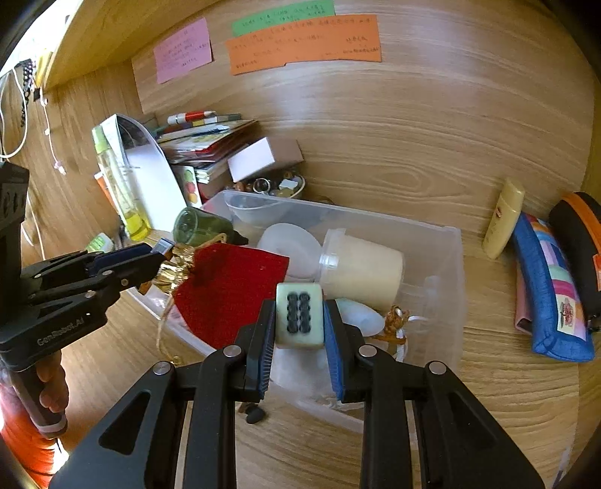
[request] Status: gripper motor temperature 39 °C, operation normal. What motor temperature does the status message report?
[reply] 39 °C
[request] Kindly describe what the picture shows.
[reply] The picture shows a black gripper holding a small dotted tile in front of a clear plastic bin of assorted items on a wooden surface, with a second black device at the left and sticky notes on the wooden panel behind.
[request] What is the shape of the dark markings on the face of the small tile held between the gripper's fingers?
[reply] The dark markings are round dots.
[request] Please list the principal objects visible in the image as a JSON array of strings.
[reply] ["robotic grippers", "dotted tile", "clear plastic bin", "red drawstring pouch", "cream-coloured cup", "yellow bottle", "blue patterned pencil case", "black and orange case", "sticky notes", "stack of papers and booklets", "spray bottle with yellow liquid", "white cable"]
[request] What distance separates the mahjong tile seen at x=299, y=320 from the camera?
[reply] The mahjong tile seen at x=299, y=320 has a depth from the camera of 11 centimeters.
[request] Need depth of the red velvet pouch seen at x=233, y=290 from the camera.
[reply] The scene depth at the red velvet pouch seen at x=233, y=290 is 15 centimeters.
